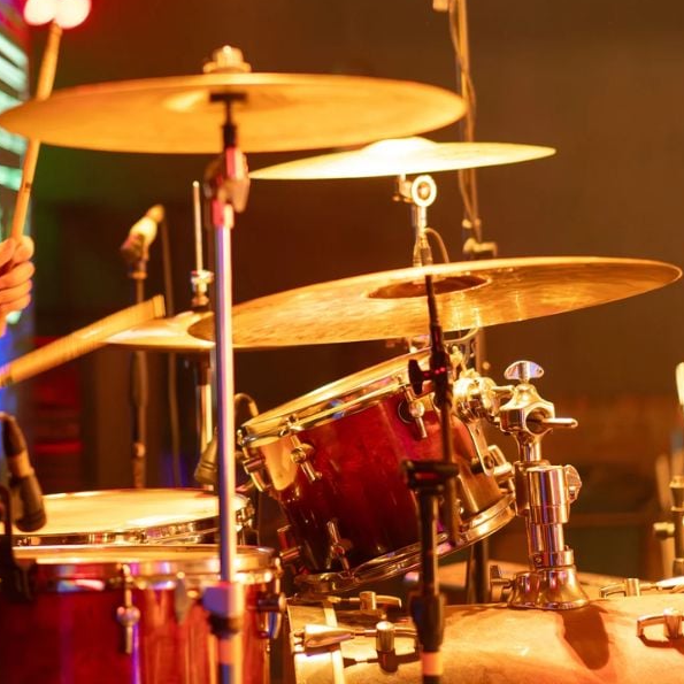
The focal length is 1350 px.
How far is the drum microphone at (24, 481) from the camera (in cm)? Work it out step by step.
Opposite edges: (11, 416), (29, 532)
Real size across the line of sight: about 14.2 cm
Apparent size = sqrt((29 - 11)^2 + (532 - 416)^2) = 117 px
Depth = focal length * real size / apparent size = 1350 * 14.2 / 117 = 163.8 cm
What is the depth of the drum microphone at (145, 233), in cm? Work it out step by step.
Opposite edges: (158, 204), (129, 262)
Real size across the line of sight: about 16.6 cm
Apparent size = sqrt((158 - 129)^2 + (262 - 204)^2) = 65 px
Depth = focal length * real size / apparent size = 1350 * 16.6 / 65 = 344.8 cm
